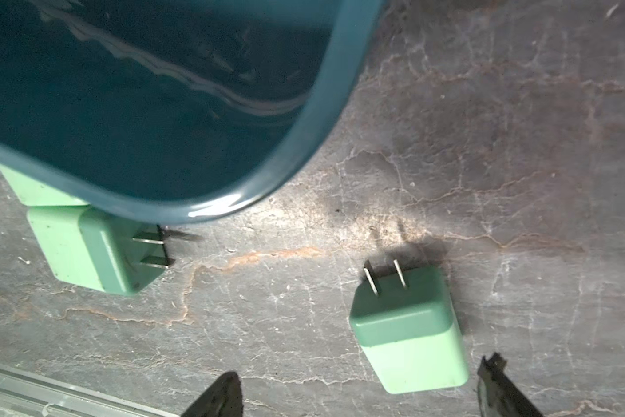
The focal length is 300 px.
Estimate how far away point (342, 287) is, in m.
0.15
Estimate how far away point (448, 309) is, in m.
0.12
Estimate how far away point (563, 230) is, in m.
0.12
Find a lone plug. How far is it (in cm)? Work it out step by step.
Position in the image: (410, 334)
Endpoints: (356, 339), (456, 317)
Apparent size = √((456 − 356)² + (339 − 317)²) = 102 px
Physical size ≈ 4.2 cm
Distance from the camera = focal length × physical size ÷ apparent size = 300 × 4.2 ÷ 102 = 12.4 cm
